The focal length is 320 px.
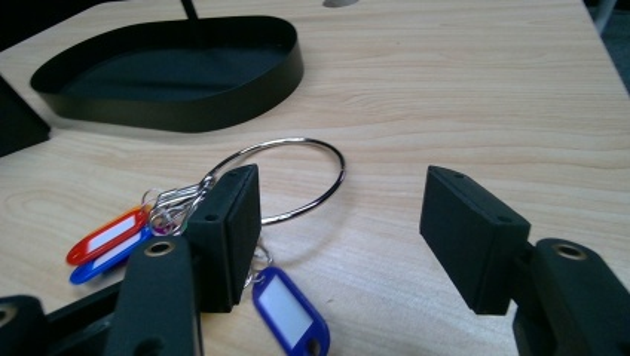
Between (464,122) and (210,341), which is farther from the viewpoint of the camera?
(464,122)

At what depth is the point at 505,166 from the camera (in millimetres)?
180

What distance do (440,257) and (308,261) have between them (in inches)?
3.14

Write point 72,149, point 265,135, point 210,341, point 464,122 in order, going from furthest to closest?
1. point 72,149
2. point 265,135
3. point 464,122
4. point 210,341

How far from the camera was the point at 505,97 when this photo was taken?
222 millimetres

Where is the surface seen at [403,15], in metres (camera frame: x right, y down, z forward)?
(0.097, -0.177, 0.351)

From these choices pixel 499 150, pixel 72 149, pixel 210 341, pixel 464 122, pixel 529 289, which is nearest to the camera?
pixel 529 289

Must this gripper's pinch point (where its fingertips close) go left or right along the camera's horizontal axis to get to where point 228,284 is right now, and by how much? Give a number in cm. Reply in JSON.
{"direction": "left", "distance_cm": 2.8}

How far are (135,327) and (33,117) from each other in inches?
13.09

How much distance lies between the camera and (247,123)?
0.833 ft

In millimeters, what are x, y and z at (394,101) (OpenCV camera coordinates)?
(60, -57, 241)

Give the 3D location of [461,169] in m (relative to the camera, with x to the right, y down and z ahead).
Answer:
(0.084, -0.005, 0.184)

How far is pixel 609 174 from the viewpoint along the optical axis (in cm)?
16.5

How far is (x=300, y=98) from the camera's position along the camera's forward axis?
10.50 inches

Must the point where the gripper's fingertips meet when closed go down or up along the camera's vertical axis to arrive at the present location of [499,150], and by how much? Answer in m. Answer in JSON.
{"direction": "up", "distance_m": 0.023}

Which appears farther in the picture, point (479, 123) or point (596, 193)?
point (479, 123)

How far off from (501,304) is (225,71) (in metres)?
0.313

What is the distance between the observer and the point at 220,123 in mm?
252

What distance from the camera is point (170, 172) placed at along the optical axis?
8.96 inches

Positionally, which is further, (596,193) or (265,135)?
(265,135)

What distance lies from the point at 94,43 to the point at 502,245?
1.564 ft

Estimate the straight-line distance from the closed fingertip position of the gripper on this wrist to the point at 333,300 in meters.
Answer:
0.058

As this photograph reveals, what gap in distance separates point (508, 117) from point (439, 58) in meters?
0.094

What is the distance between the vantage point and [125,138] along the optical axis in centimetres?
27.0

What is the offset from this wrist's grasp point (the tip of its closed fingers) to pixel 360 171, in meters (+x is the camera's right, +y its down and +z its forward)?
(0.019, -0.010, 0.084)

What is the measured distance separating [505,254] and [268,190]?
146 millimetres

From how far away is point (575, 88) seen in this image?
217 millimetres
